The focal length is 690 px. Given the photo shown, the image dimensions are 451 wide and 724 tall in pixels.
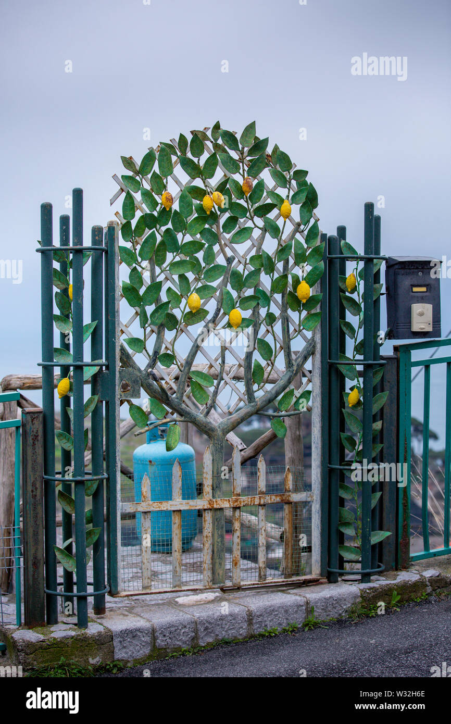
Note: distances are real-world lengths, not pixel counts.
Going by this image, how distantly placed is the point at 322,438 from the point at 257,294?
1039 millimetres

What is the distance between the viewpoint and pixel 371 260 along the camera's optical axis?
4.47 meters

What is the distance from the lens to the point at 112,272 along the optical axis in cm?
399

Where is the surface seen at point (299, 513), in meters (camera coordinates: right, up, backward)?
(0.54, -1.10, -5.00)

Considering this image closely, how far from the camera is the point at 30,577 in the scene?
375 cm

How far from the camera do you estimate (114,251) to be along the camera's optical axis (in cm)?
400

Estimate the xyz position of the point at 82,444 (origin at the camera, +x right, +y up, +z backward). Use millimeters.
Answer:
(-792, -453, -3797)

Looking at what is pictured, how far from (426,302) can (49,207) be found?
2.54 metres

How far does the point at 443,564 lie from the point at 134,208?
337cm

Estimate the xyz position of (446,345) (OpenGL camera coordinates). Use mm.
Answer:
(1580, 121, -4930)

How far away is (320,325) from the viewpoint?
4.53 metres

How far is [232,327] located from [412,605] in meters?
2.20

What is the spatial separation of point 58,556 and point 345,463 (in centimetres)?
195

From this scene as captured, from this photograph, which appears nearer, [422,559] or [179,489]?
[179,489]

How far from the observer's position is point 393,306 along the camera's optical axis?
15.3ft

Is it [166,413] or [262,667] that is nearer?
[262,667]

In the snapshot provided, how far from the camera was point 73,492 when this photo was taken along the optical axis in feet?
13.8

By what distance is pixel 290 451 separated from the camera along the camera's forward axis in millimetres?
5492

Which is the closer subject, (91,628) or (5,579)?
(91,628)

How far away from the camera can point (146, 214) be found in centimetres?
407

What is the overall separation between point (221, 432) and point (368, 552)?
1267 mm
